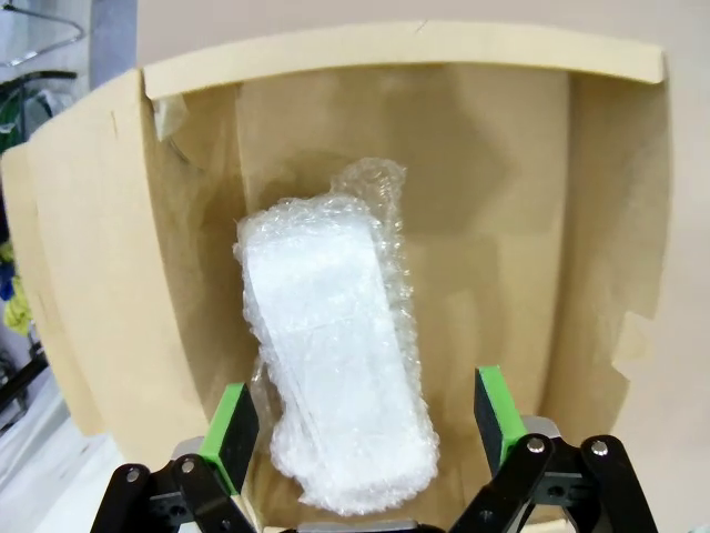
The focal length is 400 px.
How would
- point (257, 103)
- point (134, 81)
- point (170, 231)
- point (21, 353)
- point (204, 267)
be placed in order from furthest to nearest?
1. point (21, 353)
2. point (257, 103)
3. point (204, 267)
4. point (170, 231)
5. point (134, 81)

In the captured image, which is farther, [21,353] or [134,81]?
[21,353]

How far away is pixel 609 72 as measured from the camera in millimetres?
97

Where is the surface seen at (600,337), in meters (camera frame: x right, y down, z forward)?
(0.118, 0.031, 0.170)

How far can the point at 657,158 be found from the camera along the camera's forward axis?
116mm

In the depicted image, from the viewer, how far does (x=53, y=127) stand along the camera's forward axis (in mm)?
153

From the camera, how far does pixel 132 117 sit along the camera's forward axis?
0.396 feet

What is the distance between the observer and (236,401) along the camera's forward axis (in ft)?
0.404

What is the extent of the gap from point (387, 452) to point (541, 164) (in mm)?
163

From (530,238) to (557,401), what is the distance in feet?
0.338

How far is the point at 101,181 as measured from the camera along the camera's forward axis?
0.452ft

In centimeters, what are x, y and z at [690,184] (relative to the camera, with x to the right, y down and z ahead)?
(20.9, -5.6, 18.7)

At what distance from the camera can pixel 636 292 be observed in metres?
0.142

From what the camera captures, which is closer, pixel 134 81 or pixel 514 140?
pixel 134 81

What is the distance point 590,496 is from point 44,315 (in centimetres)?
32.1

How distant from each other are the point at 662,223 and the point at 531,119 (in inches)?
3.63

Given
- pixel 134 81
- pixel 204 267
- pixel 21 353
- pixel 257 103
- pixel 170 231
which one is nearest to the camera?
pixel 134 81

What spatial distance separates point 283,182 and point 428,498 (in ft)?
0.654

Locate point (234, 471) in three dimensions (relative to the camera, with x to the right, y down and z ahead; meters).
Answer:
(-0.037, 0.059, 0.106)

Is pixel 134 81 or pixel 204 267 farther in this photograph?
pixel 204 267

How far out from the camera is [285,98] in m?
0.191

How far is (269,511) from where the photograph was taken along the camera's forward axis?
19.9 centimetres

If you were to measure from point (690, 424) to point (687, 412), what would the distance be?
0.83 inches
